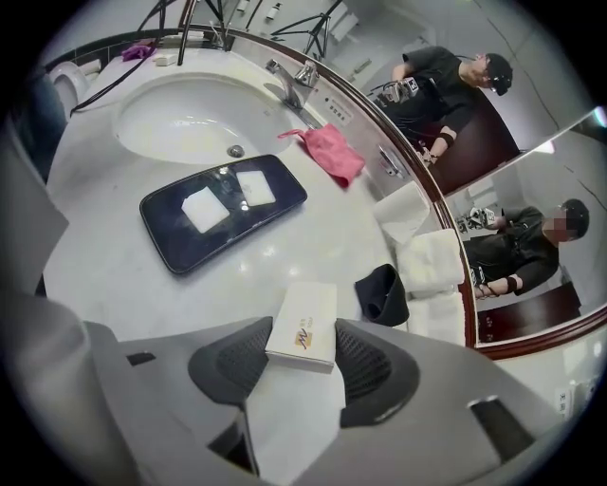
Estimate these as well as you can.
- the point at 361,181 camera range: 31.8 centimeters.
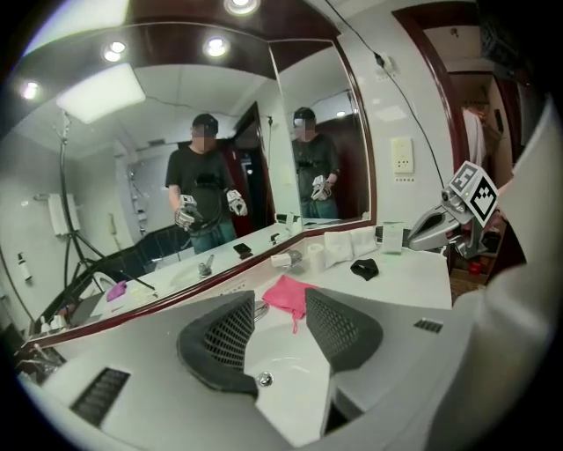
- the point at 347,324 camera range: 6.2 centimeters.
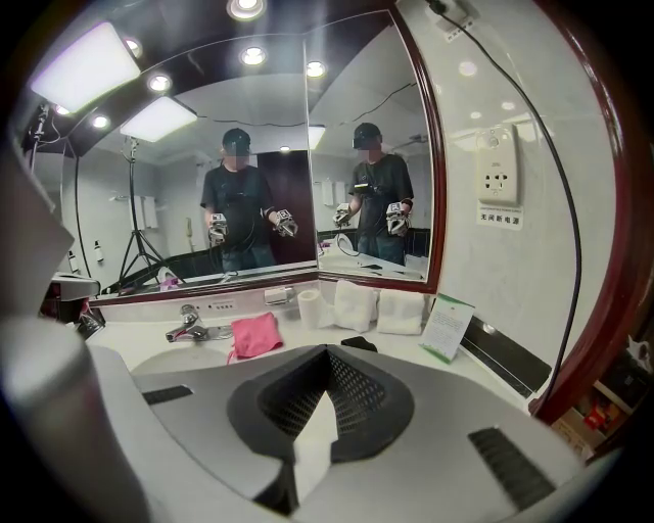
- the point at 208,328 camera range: 43.3 centimeters.
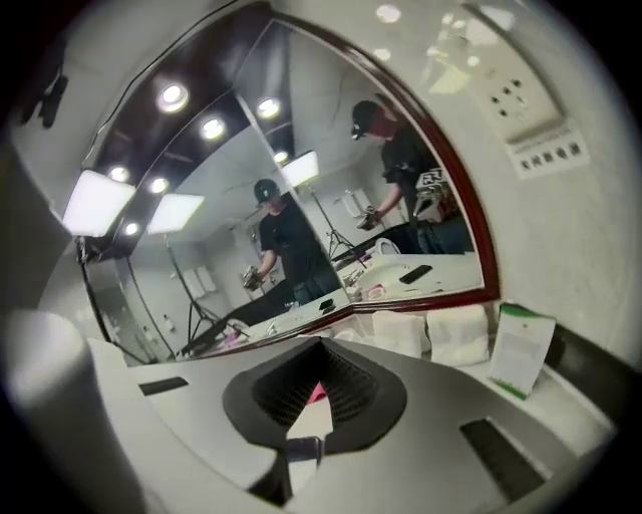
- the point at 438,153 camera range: 18.5 centimeters.
